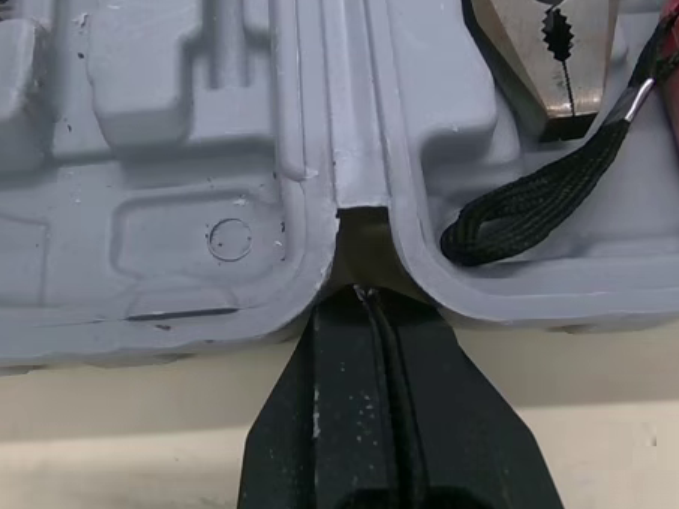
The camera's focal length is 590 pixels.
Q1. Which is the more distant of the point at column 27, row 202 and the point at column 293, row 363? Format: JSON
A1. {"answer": "point at column 27, row 202"}

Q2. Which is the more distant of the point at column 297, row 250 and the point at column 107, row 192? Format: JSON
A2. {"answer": "point at column 107, row 192"}

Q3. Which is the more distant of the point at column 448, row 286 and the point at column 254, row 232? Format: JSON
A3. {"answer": "point at column 254, row 232"}

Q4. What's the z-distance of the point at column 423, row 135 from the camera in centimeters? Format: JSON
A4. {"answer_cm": 9.1}

